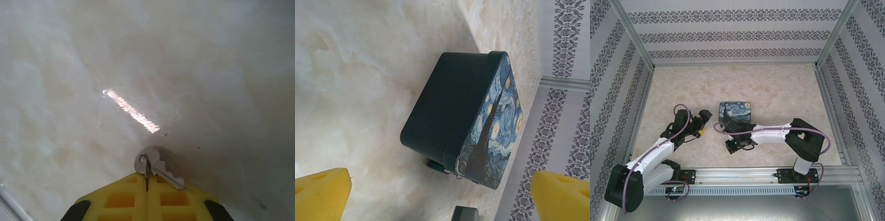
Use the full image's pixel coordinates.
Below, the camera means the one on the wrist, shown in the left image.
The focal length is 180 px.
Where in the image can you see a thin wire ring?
(146,174)

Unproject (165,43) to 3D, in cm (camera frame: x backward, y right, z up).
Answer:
(-8.1, 0.8, 3.1)

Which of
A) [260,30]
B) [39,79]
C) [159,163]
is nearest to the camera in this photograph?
[260,30]

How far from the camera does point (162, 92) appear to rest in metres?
0.09

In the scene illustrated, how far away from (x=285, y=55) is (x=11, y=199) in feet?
0.65

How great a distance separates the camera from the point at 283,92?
0.226 feet

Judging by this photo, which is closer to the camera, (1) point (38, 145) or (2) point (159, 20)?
(2) point (159, 20)

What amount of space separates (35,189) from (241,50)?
15.5 centimetres

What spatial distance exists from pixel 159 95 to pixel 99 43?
0.134 ft

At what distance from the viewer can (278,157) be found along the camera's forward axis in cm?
7.3

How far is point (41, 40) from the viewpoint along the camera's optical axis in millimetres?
105

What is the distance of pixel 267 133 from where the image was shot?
0.240 ft

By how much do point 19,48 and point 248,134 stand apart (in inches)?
5.38

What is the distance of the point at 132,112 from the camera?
0.304ft

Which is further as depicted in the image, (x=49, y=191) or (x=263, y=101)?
(x=49, y=191)

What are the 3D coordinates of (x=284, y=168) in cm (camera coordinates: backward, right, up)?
(-7.3, 5.6, -2.3)

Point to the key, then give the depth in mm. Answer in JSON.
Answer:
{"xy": [161, 170], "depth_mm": 86}

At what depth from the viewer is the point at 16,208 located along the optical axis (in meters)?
0.14

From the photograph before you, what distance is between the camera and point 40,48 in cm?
10.6
